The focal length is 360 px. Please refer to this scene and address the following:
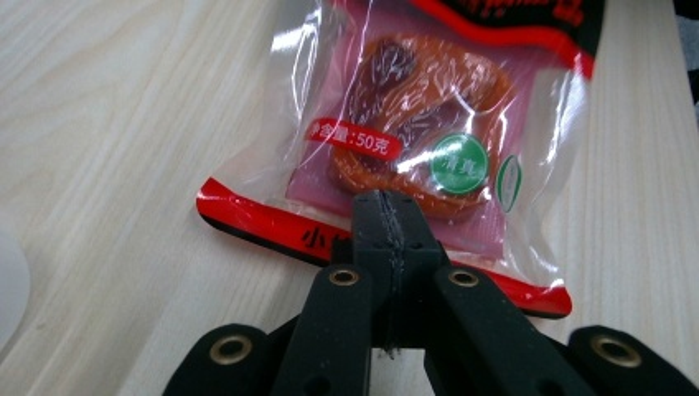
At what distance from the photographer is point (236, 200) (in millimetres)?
110

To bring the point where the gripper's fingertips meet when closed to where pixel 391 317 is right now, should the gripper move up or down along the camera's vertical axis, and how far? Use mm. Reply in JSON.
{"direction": "down", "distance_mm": 17}

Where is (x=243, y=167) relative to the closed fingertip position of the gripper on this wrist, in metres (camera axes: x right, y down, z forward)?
(-0.046, -0.018, 0.010)

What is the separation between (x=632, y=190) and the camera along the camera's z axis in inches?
5.44

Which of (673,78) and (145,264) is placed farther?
(673,78)

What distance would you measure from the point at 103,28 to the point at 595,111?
0.210m

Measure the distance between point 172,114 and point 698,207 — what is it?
203mm

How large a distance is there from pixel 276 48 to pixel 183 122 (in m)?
0.050

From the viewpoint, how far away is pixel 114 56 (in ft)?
0.456

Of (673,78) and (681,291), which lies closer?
(681,291)

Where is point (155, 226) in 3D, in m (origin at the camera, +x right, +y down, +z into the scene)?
(-0.061, 0.009, 0.111)

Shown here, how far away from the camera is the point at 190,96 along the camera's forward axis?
0.135m

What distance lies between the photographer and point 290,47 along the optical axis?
147 millimetres

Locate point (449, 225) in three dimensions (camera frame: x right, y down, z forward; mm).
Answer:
(28, 7, 99)

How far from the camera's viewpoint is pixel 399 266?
0.073 meters

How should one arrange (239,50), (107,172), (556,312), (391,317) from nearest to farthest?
(391,317)
(556,312)
(107,172)
(239,50)

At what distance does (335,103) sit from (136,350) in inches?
3.47

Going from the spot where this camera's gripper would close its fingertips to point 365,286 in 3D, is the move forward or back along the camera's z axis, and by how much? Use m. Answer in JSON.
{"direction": "back", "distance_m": 0.049}

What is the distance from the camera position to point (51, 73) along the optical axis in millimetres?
132

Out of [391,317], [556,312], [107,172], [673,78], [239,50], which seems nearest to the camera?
[391,317]

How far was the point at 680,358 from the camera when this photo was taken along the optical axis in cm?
11.2

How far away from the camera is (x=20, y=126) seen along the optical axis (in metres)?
0.121

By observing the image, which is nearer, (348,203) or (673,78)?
(348,203)

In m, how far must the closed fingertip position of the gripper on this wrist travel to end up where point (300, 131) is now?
0.039

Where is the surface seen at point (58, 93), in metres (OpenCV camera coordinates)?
(-0.106, -0.038, 0.129)

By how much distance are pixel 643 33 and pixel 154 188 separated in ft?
0.786
